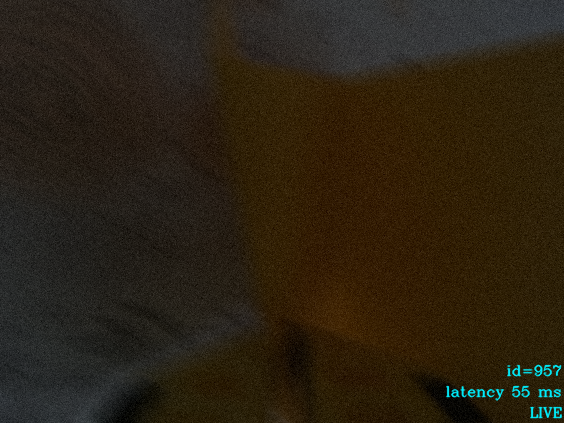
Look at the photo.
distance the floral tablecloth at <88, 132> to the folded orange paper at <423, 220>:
0.079 metres
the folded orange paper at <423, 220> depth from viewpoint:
0.085 metres
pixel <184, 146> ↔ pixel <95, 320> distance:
0.048 metres
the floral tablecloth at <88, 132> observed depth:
0.073 metres
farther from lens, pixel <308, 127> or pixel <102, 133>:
pixel <308, 127>
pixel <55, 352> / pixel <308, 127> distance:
0.085 metres
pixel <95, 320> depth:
0.084 metres
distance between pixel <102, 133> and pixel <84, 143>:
0.004 metres
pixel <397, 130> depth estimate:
0.088 metres
